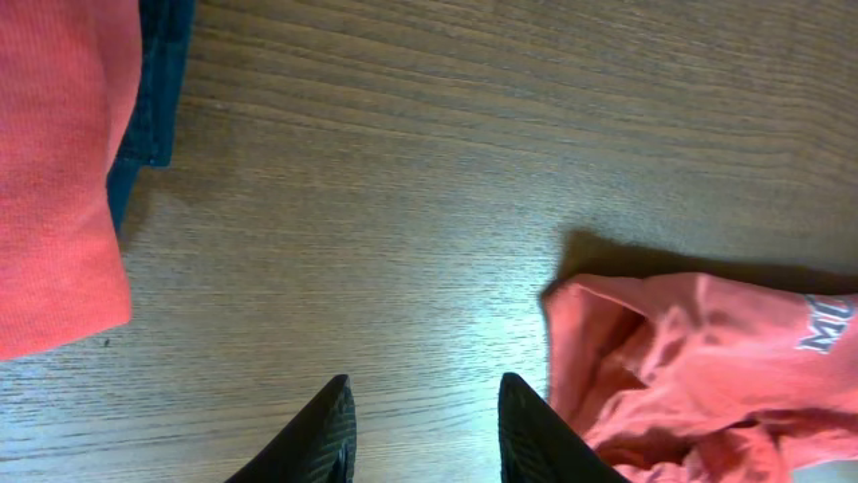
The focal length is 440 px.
To reach the dark garment seen at (x=158, y=66), how far do I go left or right, up or down, forward or back?

3.1 inches left, 2.5 inches up and 2.6 inches forward.

Relative to the gripper, how far over to the left or right is the red fabric seen at (x=704, y=362)?

Around 6.9 inches right.

What's the depth to the red fabric seen at (x=704, y=362)?

That's 10.9 inches.

